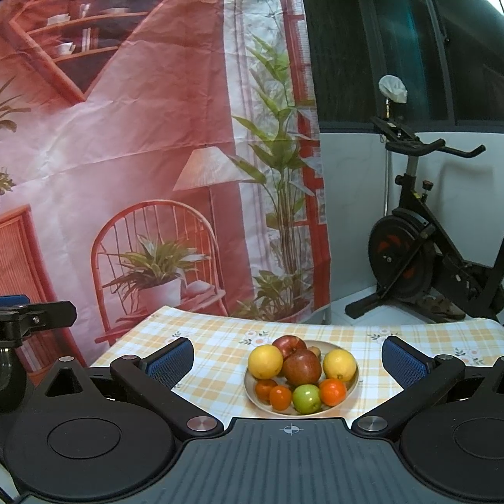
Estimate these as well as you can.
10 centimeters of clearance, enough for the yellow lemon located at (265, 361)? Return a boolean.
True
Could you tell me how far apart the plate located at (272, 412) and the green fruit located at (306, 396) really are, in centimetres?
5.6 centimeters
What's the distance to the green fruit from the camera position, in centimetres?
39.9 centimeters
